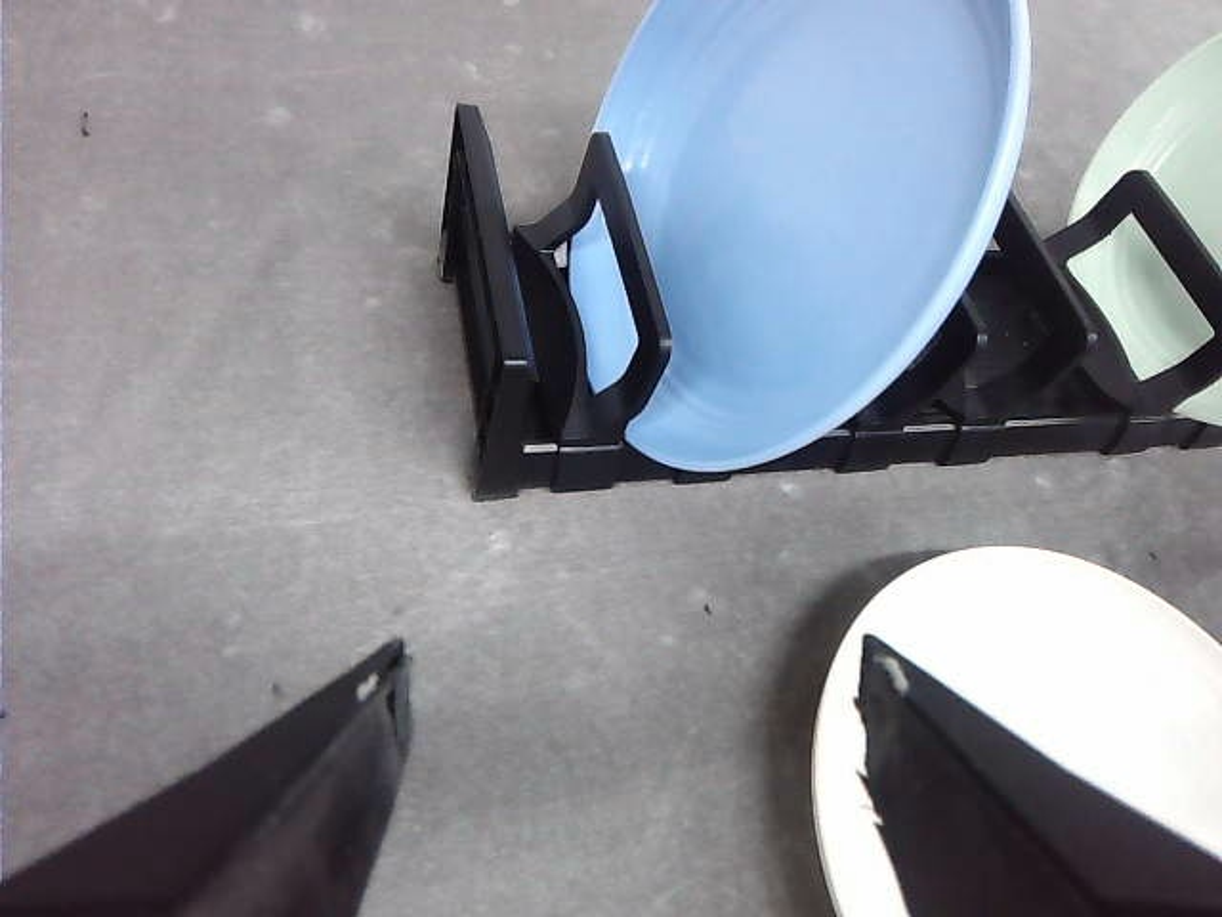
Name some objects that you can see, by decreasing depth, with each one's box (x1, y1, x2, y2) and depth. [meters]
- light green plate: [1069, 34, 1222, 424]; 0.438 m
- black dish rack: [439, 105, 1222, 499]; 0.372 m
- white plate: [811, 548, 1222, 917]; 0.343 m
- light blue plate: [571, 0, 1029, 472]; 0.295 m

